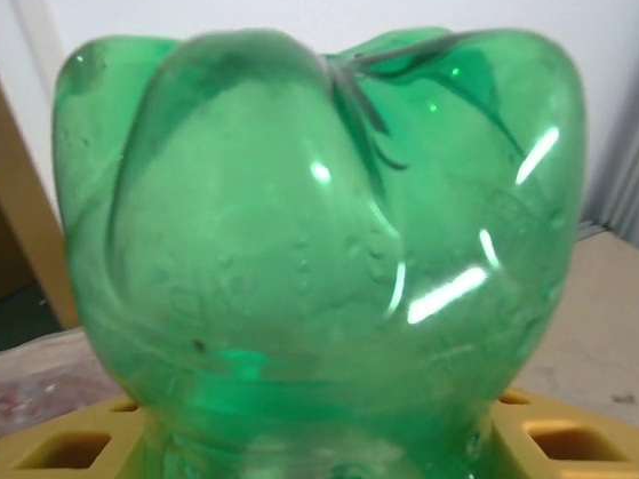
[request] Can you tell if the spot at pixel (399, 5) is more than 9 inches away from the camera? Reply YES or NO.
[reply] YES
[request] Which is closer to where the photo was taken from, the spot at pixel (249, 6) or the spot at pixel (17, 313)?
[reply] spot at pixel (249, 6)
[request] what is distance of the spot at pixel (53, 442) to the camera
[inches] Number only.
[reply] 2.6
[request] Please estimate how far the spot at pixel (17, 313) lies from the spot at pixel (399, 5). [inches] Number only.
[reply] 75.2
